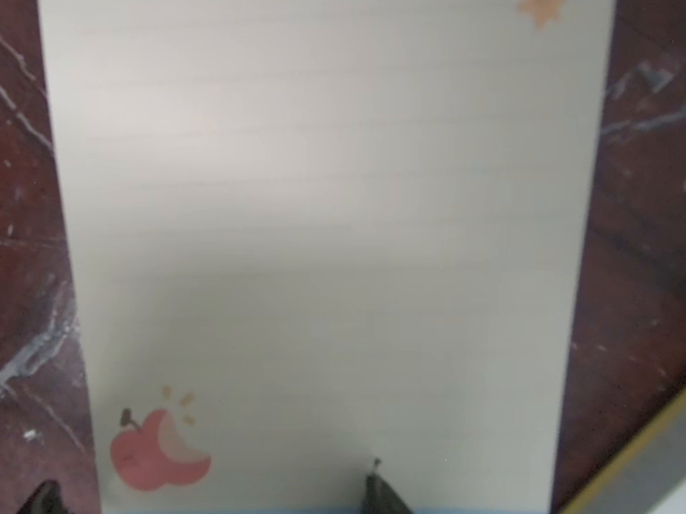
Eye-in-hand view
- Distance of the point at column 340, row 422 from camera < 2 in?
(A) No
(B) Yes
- A
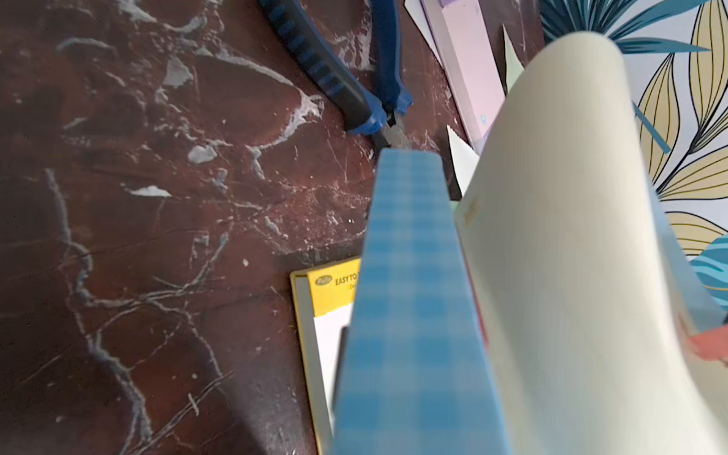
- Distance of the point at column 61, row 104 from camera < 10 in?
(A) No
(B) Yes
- B
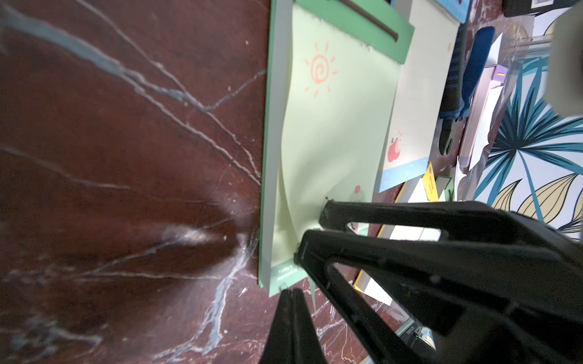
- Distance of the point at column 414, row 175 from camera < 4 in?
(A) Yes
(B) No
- B
